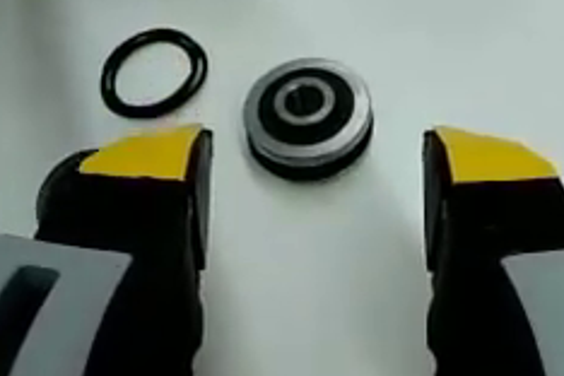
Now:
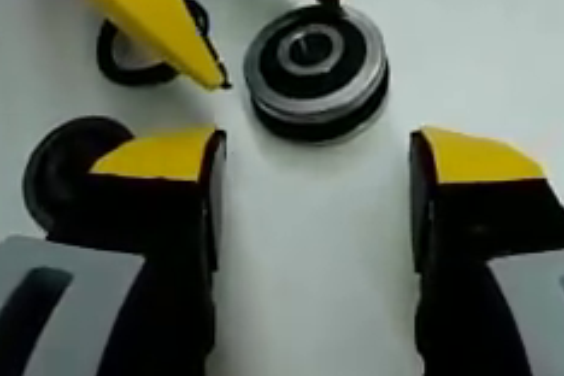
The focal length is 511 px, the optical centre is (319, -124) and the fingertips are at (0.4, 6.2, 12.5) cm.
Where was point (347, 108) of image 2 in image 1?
[336, 154]
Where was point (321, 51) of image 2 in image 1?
[313, 104]
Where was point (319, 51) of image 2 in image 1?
[311, 104]
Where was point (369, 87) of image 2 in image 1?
[356, 137]
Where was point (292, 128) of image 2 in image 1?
[286, 169]
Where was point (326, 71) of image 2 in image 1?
[318, 122]
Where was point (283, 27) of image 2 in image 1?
[278, 78]
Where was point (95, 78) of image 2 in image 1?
[98, 108]
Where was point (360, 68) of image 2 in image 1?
[348, 120]
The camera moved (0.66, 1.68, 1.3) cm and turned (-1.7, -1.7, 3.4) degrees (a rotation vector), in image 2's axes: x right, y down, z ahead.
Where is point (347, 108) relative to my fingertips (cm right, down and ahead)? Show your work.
Same point in image 1: (336, 154)
Lens distortion: too large to triangulate
Estimated depth ≈ 12.8 cm
Right of the camera ≈ 0.8 cm
Down from the camera ≈ 6.3 cm
Offset = (right, down, depth) - fingertips = (0.8, 6.3, 12.8) - (0.4, 6.2, 12.5) = (0.4, 0.1, 0.3) cm
Would closing now pinch that exact spot? yes
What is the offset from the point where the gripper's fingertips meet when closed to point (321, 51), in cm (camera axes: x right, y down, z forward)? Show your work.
Same point in image 1: (313, 104)
Lens distortion: too large to triangulate
Estimated depth ≈ 14.1 cm
Right of the camera ≈ 0.1 cm
Down from the camera ≈ 5.1 cm
Offset = (right, down, depth) - fingertips = (0.1, 5.1, 14.1) - (0.4, 6.2, 12.5) = (-0.3, -1.1, 1.6) cm
Would closing now pinch that exact spot? no
